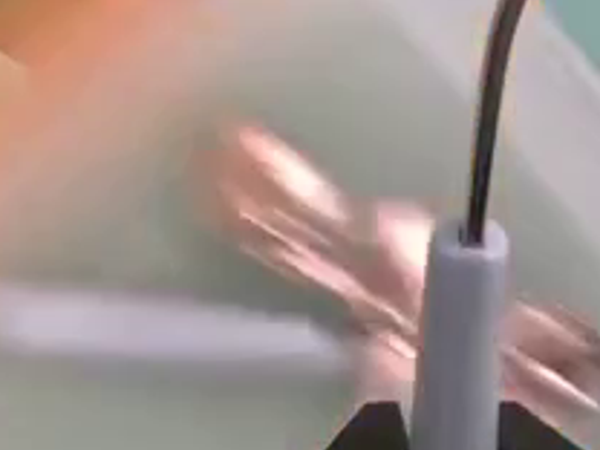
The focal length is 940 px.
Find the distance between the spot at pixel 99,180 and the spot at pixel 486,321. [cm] Around 17.8 cm
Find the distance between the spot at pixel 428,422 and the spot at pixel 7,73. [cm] Around 19.5 cm
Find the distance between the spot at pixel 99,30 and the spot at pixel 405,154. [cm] Around 8.5 cm
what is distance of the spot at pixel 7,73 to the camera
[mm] Around 251 mm
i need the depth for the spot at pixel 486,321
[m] Around 0.086 m
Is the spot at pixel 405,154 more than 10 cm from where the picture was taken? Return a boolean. True
